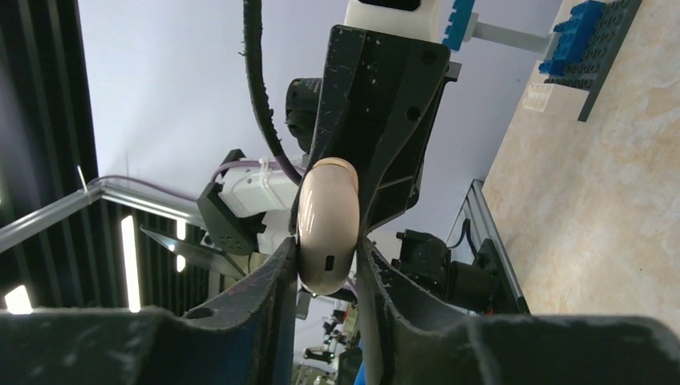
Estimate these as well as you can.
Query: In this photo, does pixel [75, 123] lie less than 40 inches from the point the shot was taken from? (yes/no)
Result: No
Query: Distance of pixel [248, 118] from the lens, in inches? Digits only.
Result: 30.4
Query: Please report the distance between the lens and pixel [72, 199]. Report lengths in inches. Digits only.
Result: 33.6
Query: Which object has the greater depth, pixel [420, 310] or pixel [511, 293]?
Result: pixel [511, 293]
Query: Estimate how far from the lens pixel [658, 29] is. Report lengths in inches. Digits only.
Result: 12.2
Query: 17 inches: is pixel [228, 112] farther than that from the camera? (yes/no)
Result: Yes
